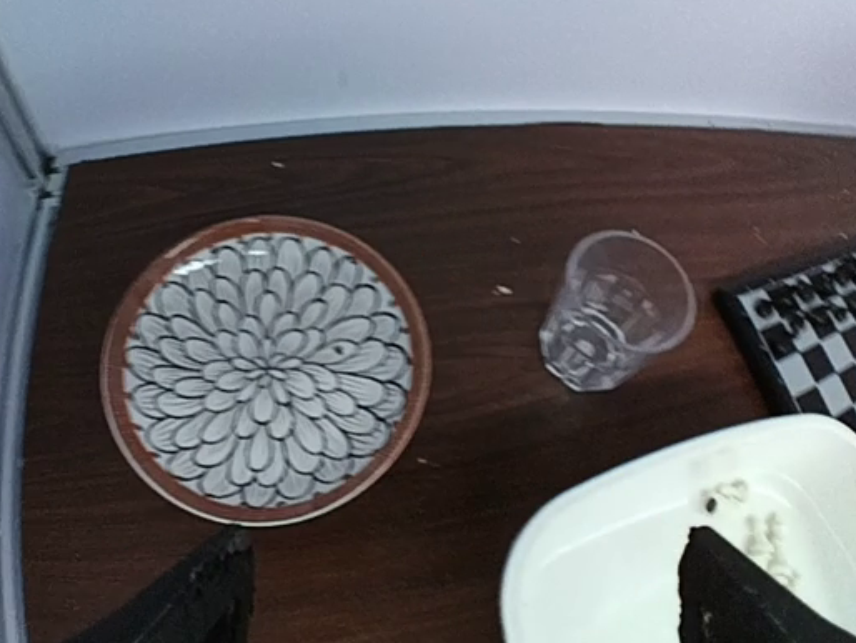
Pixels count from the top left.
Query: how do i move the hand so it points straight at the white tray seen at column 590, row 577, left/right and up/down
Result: 7.6cm to the right, 21.2cm down
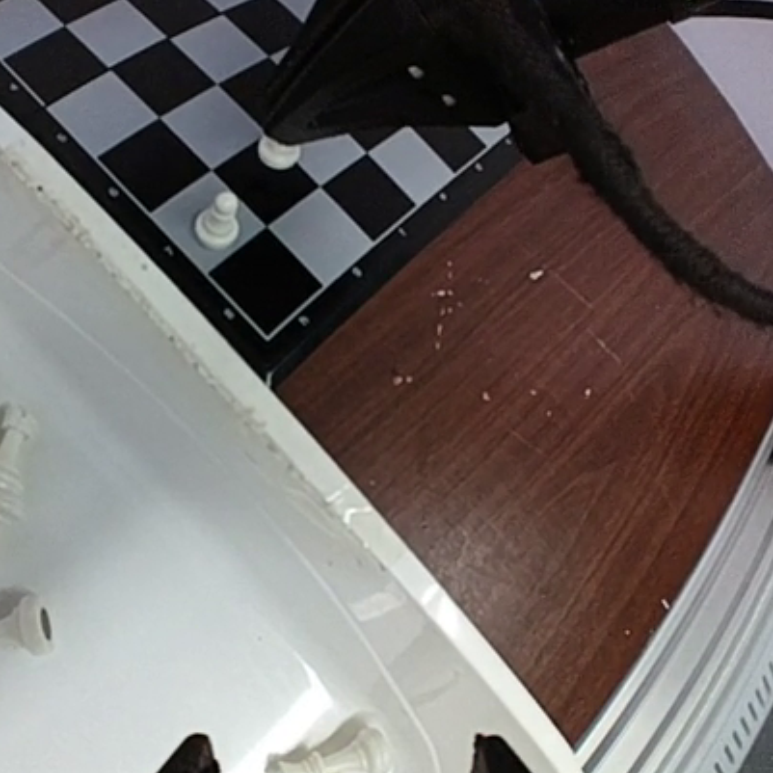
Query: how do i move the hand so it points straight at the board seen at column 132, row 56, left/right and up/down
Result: 8.9cm to the left, 13.3cm up
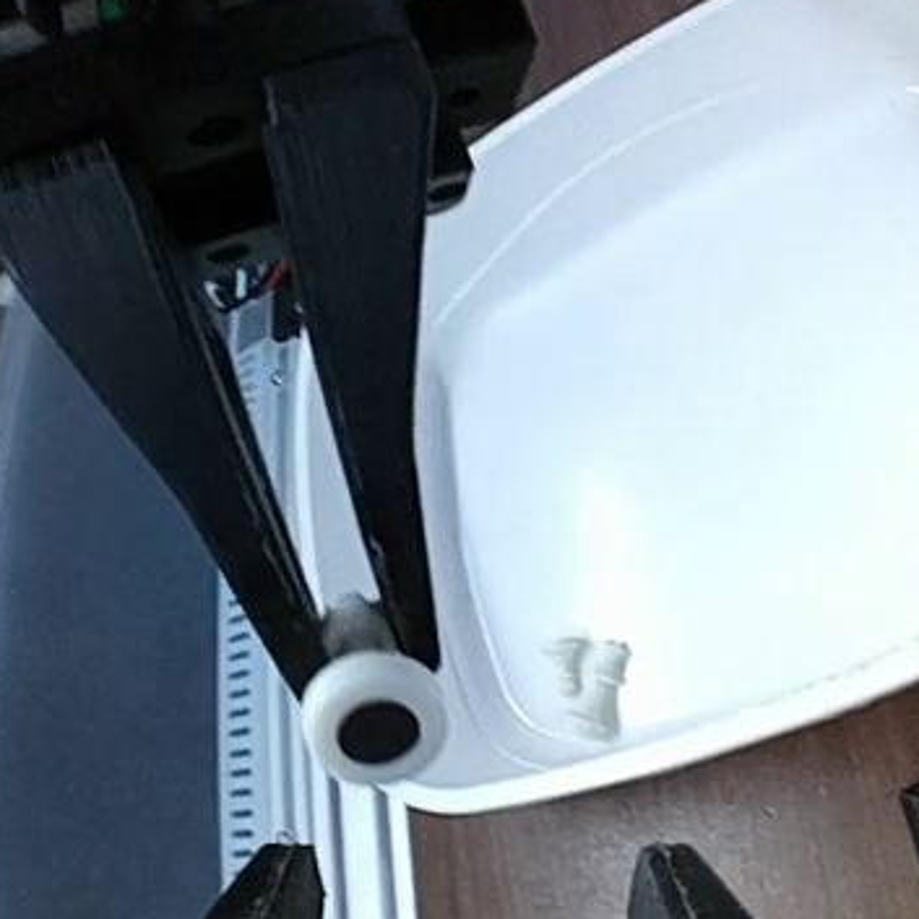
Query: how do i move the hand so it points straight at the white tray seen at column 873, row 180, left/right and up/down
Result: 17.8cm to the right, 4.3cm up
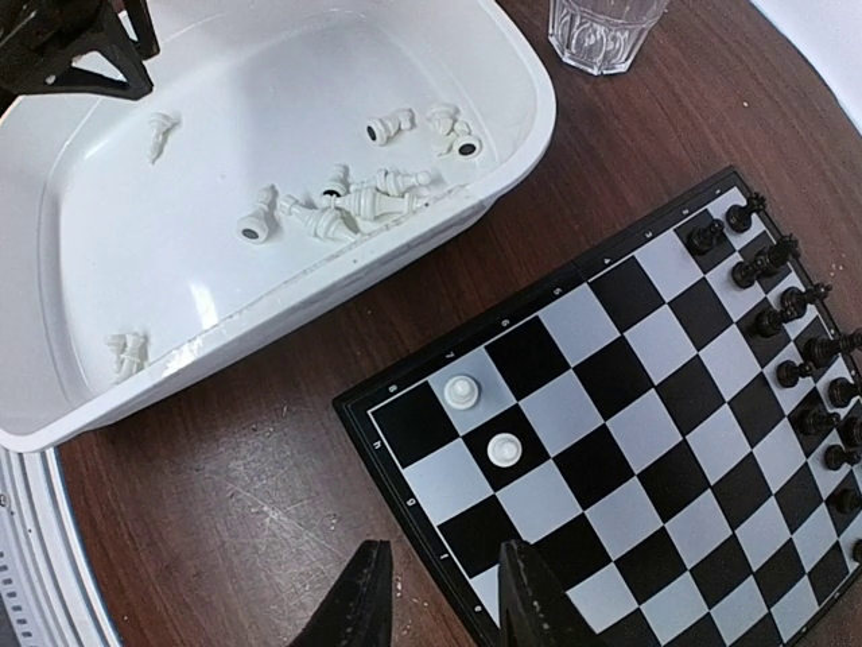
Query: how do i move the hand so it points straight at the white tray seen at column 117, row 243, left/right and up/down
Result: 22.4cm to the left, 3.1cm up
